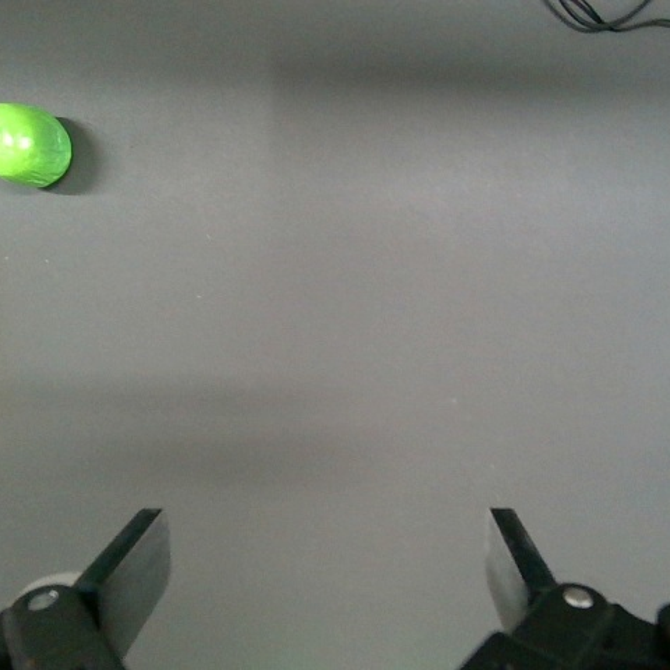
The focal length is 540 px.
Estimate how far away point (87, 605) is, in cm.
11.3
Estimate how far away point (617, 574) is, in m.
0.61
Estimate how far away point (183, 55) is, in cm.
52.7
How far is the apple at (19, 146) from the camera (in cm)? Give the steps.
Physical size ≈ 7.1 cm
Opposite edges: (11, 182), (30, 106)
Size in the image = √((30 - 11)² + (182 - 106)²) = 78 px
Distance = focal length · physical size / size in the image = 540 · 7.1 / 78 = 49.2 cm
